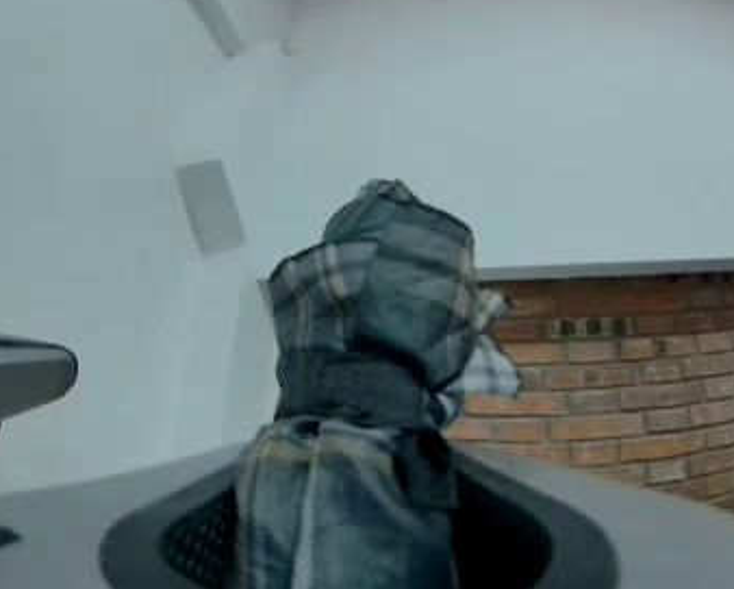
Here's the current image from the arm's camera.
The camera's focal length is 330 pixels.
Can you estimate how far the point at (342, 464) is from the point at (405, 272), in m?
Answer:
0.057 m
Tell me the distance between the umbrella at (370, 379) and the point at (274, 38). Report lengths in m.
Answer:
1.415 m
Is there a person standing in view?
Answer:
No, nobody is visible.
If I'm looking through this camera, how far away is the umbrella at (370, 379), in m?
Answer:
0.090 m
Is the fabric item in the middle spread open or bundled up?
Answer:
It is bundled up, with a dark band around it.
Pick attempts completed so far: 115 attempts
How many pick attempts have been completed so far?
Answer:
115 attempts have been completed so far.
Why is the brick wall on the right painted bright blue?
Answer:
It isn't blue; the bricks are orange-brown.
